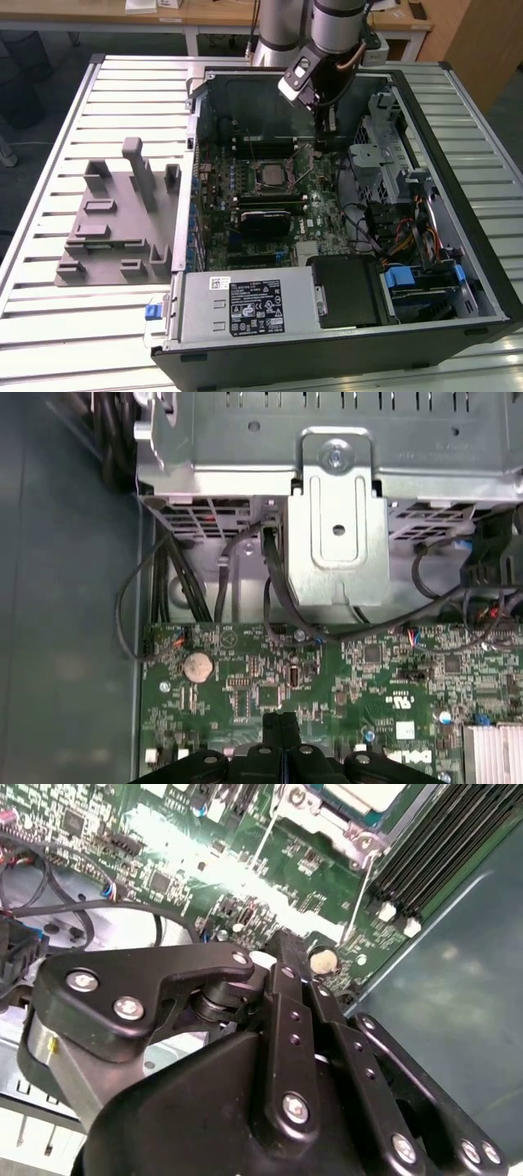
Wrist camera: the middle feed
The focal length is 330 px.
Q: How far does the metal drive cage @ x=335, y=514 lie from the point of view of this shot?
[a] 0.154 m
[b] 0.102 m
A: a
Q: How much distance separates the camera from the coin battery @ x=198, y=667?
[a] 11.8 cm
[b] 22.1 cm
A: b
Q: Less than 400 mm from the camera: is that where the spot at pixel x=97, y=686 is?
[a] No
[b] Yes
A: b
